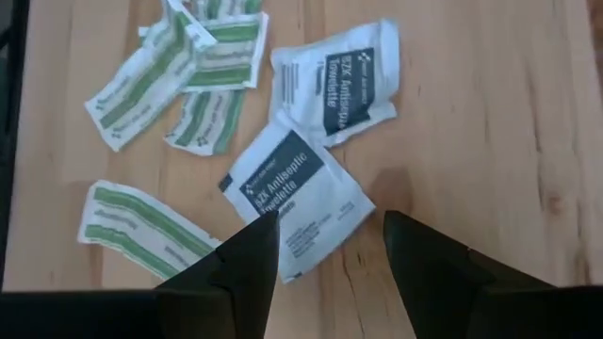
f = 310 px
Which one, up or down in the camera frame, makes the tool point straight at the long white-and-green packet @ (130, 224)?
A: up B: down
B: down
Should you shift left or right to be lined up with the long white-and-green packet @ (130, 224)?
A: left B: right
A: left
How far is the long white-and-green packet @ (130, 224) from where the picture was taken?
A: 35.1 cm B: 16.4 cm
B: 16.4 cm
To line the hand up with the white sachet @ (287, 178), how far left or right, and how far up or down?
Left: 1.8 cm, up: 0.6 cm.
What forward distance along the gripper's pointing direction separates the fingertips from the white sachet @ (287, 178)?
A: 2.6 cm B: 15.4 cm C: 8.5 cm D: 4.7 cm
A: 2.6 cm
